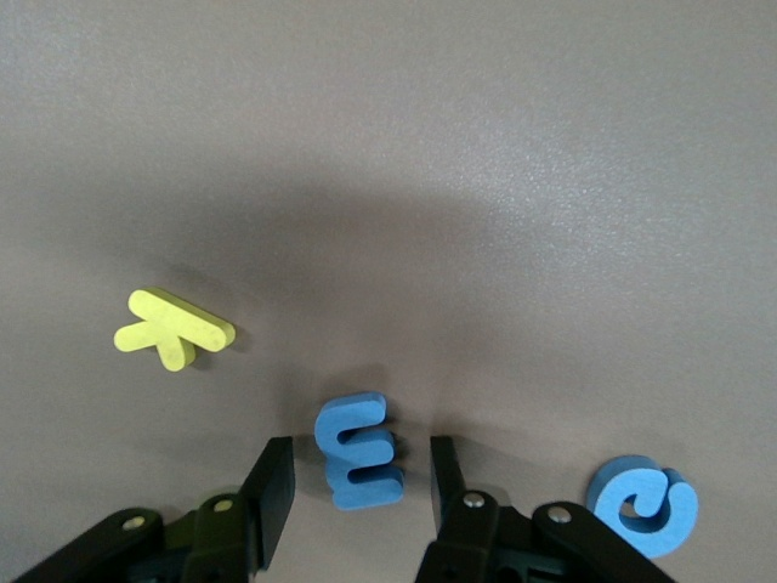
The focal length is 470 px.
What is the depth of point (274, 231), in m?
0.147
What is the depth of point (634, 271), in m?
0.142
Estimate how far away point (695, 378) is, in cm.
14.6
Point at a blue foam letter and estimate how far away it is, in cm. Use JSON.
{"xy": [659, 494], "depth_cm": 14.6}
